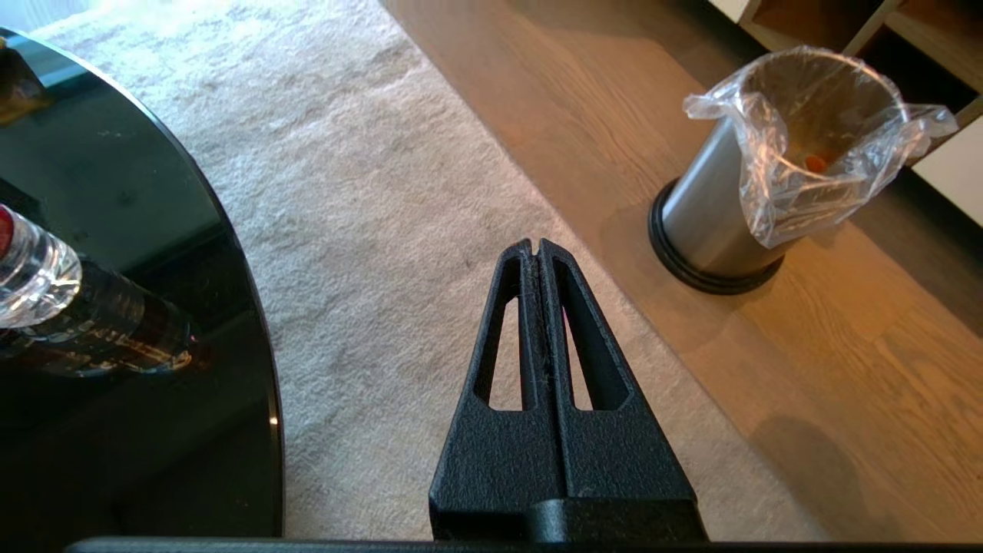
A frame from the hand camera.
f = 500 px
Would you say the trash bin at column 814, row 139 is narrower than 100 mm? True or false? False.
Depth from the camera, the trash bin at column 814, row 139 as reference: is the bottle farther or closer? Closer.
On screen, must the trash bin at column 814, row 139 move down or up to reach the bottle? Down.
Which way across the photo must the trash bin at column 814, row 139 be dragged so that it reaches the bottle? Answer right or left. Left.
